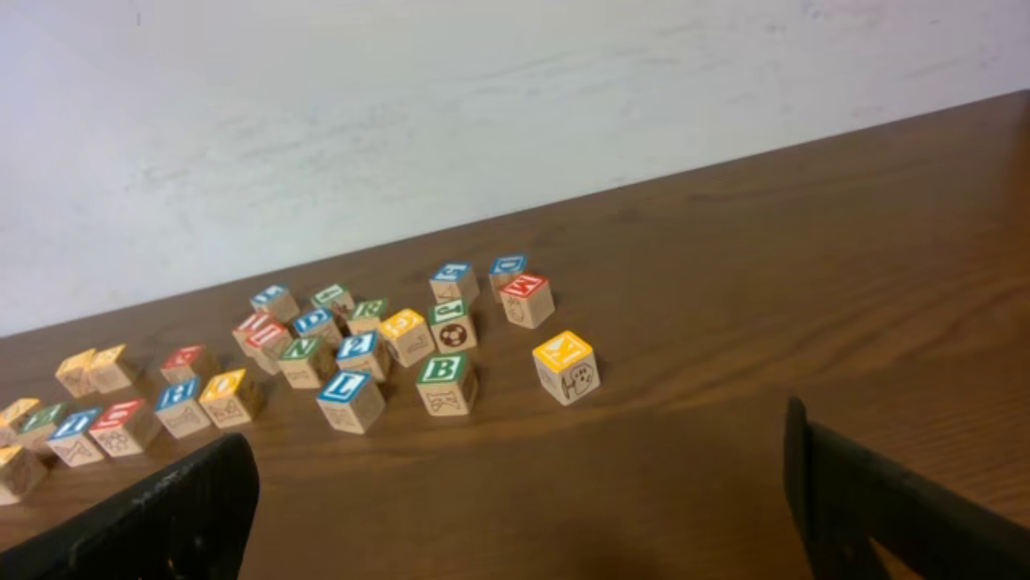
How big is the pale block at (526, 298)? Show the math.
Actual size ~ 4.3 cm
Opposite edges: (521, 274), (533, 327)
Apparent size = sqrt((533 - 521)**2 + (327 - 274)**2) = 54 px
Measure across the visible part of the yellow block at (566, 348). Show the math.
Actual size ~ 2.8 cm
Opposite edges: (545, 362), (582, 339)
Apparent size = sqrt((582 - 545)**2 + (362 - 339)**2) = 44 px
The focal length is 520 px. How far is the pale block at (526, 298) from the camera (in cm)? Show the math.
Distance = focal length * actual size / apparent size = 520 * 4.3 / 54 = 41.4 cm
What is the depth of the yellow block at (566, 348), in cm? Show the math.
Distance = focal length * actual size / apparent size = 520 * 2.8 / 44 = 33.1 cm
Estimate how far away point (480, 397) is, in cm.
36.1
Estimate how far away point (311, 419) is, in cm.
38.7
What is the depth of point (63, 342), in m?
0.630
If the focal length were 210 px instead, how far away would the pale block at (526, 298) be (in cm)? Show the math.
Distance = focal length * actual size / apparent size = 210 * 4.3 / 54 = 16.7 cm
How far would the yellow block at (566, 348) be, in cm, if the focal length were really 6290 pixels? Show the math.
Distance = focal length * actual size / apparent size = 6290 * 2.8 / 44 = 400.3 cm
